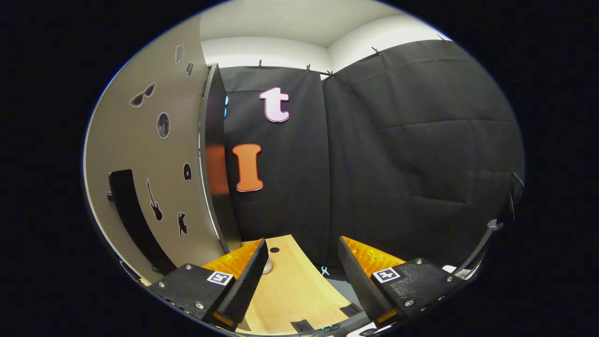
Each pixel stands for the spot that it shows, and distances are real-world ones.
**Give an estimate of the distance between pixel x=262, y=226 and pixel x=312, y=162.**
617 mm.

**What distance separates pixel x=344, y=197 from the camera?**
995 mm.

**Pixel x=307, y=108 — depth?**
1015 mm.

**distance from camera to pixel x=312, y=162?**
1048 mm.

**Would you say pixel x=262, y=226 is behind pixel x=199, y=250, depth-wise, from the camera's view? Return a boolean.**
True

